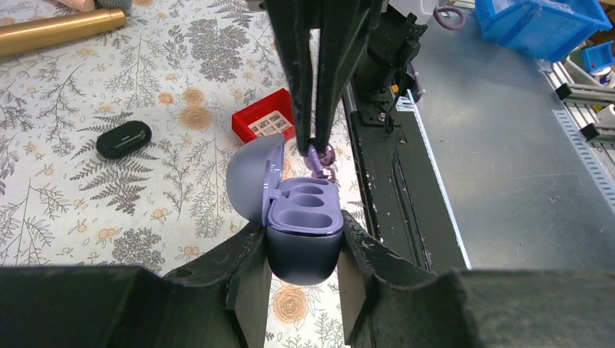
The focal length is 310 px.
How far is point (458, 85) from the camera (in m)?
0.63
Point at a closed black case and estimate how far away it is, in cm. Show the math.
Pixel: (124, 140)
Opposite edges: (117, 127), (130, 154)
Size in pixels = √((130 - 117)² + (154 - 127)²) = 30 px
True size ≈ 3.8 cm
Depth = focal length · true size / size in pixels = 310 · 3.8 / 30 = 39.3 cm
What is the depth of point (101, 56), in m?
0.47
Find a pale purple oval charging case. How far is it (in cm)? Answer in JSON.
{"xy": [304, 232], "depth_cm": 9.9}
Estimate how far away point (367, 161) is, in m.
0.48
